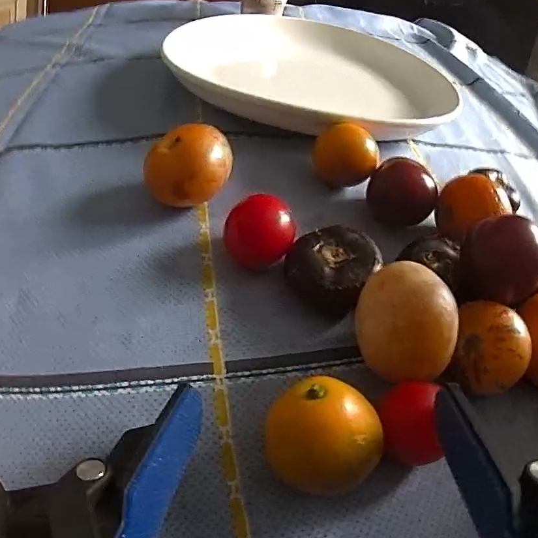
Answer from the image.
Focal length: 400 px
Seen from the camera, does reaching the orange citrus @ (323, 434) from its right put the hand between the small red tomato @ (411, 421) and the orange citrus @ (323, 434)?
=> yes
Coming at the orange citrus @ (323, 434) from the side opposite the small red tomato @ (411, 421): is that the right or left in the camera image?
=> left
